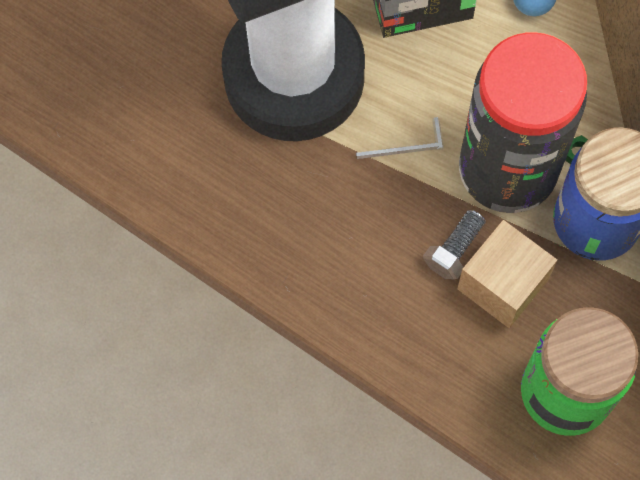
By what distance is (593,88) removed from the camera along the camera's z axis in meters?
1.078

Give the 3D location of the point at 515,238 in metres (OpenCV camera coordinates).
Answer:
(0.131, -0.001, 0.994)

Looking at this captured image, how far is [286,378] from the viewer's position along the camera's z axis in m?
1.692

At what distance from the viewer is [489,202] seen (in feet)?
3.387

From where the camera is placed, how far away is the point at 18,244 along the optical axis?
5.737ft

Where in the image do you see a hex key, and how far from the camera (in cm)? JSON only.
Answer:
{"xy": [408, 148], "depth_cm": 106.0}

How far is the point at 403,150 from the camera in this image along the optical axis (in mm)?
1059

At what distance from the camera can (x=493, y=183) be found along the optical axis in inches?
39.31

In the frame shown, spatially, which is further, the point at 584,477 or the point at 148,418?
the point at 148,418

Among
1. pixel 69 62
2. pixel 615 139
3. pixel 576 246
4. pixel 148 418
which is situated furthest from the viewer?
pixel 148 418

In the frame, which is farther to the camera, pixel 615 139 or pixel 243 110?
pixel 243 110

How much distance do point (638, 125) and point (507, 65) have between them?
154 millimetres

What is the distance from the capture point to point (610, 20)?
3.492 feet

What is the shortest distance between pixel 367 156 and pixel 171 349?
2.303 feet

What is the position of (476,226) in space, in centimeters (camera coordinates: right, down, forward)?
(10.8, -0.9, 102.6)

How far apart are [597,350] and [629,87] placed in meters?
0.224

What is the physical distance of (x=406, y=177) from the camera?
1.058m

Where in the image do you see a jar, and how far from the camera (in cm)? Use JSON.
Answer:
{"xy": [601, 196], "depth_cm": 94.2}

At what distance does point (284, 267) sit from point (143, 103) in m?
0.163
